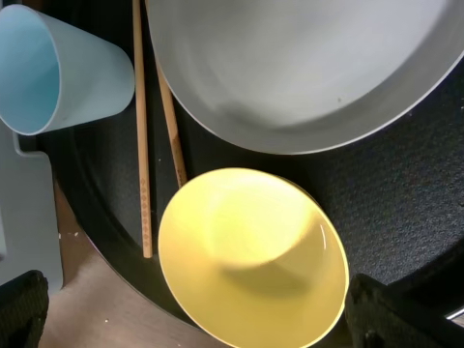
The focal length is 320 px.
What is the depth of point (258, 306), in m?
0.22
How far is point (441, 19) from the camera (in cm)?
15.9
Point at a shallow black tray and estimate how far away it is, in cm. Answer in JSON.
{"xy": [407, 188], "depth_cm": 18.2}
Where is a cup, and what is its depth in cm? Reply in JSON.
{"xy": [46, 85], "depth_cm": 23.4}
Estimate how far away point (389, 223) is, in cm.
19.0
